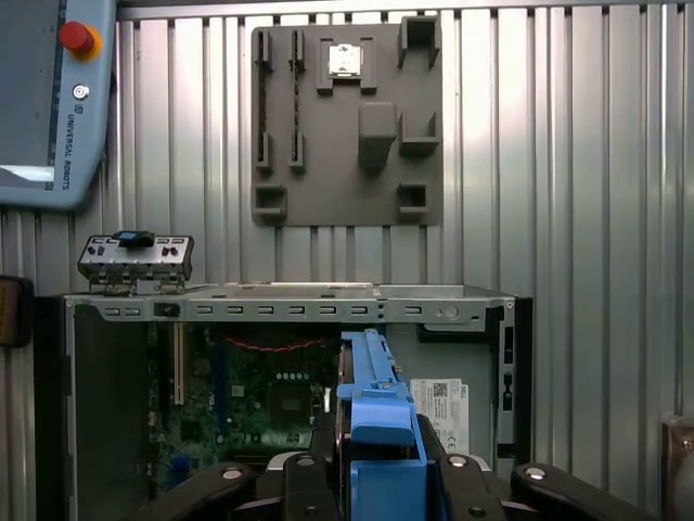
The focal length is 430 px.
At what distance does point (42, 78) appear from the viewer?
0.45 m

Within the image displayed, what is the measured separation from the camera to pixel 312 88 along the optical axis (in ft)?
1.52

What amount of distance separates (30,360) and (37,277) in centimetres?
9.8

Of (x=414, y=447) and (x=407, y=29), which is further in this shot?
(x=407, y=29)

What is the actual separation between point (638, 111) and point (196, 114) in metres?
0.49

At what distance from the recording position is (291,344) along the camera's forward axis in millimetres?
462

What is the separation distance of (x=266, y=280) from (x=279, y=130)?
0.540ft

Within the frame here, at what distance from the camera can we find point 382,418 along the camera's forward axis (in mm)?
123

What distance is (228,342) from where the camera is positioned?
464 mm

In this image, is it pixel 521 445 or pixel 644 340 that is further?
pixel 644 340

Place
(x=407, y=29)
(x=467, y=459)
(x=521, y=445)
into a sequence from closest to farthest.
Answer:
(x=467, y=459), (x=521, y=445), (x=407, y=29)

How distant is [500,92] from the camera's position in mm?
468

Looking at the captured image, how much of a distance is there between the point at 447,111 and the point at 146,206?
354 mm

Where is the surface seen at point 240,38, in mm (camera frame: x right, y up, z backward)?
(-120, 255, -477)

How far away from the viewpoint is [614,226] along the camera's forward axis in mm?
466

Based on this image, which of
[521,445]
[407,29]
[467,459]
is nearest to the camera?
[467,459]

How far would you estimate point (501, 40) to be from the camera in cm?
46.7

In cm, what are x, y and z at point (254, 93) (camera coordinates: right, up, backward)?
(-10.0, 18.5, -46.0)

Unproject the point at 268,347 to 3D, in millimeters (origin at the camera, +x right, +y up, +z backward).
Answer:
(-85, -88, -463)

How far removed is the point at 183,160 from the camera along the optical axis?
483mm

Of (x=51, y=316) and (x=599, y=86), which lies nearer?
(x=51, y=316)

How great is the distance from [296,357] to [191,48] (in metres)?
0.36

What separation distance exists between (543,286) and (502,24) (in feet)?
0.95
